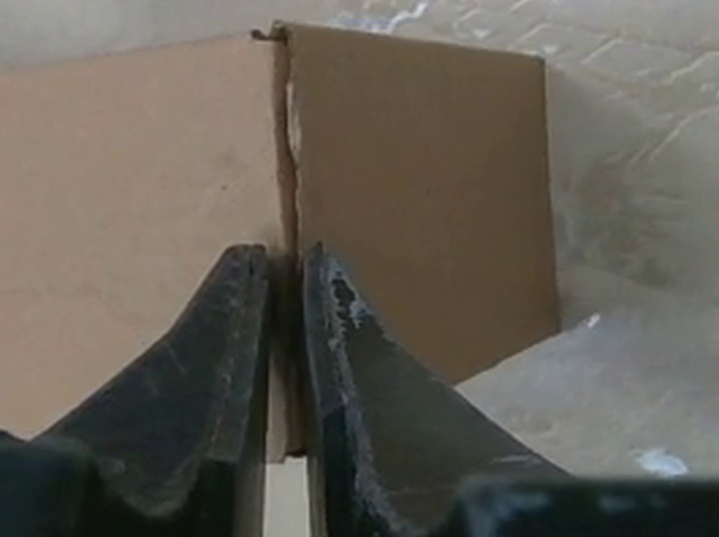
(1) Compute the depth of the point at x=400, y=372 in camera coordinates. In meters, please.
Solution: About 0.099 meters.
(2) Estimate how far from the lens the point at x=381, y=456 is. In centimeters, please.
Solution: Its depth is about 7.9 centimeters.
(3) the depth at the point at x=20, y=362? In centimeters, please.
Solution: About 17.6 centimeters from the camera.
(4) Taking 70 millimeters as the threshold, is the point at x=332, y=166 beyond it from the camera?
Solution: Yes.
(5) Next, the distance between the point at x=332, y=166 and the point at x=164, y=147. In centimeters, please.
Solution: Just about 2.5 centimeters.
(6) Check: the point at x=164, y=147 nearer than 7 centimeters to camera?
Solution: No.
